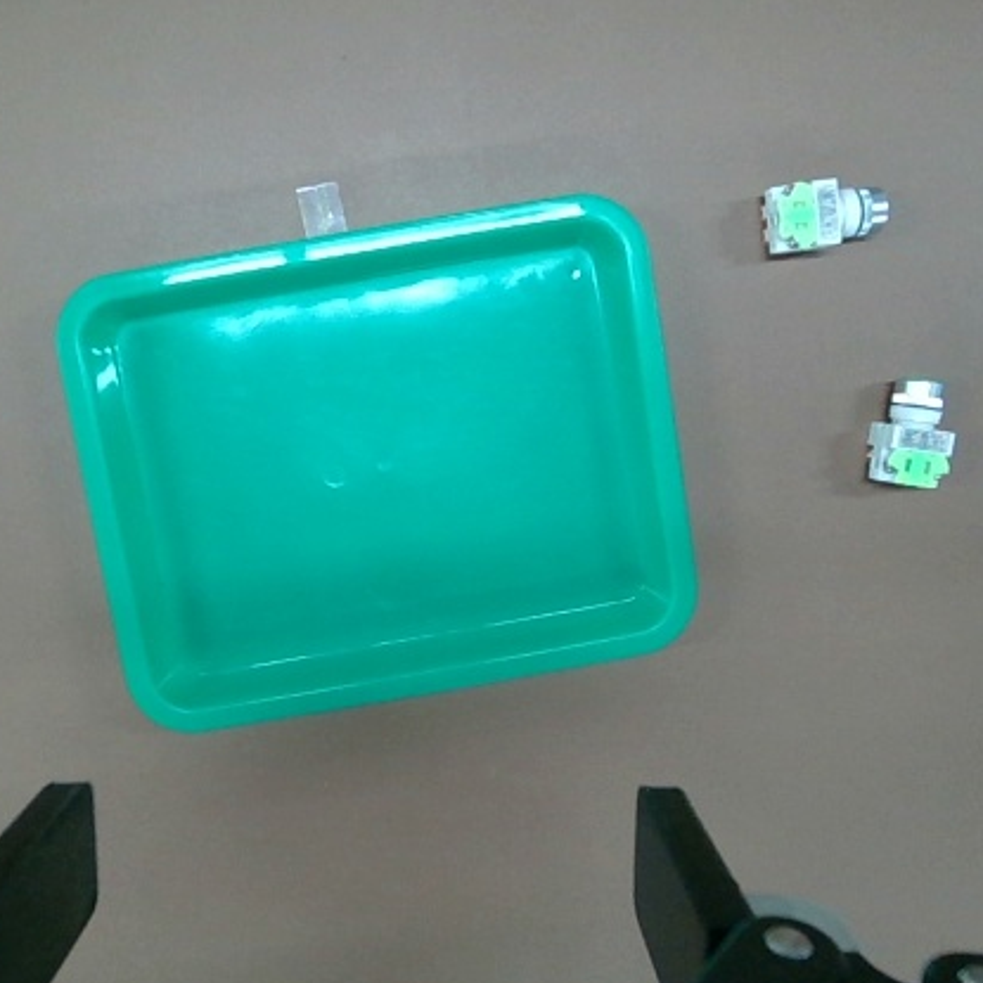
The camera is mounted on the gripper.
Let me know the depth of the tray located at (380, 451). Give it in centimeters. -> 54.3 cm
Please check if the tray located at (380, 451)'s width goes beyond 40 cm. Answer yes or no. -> no
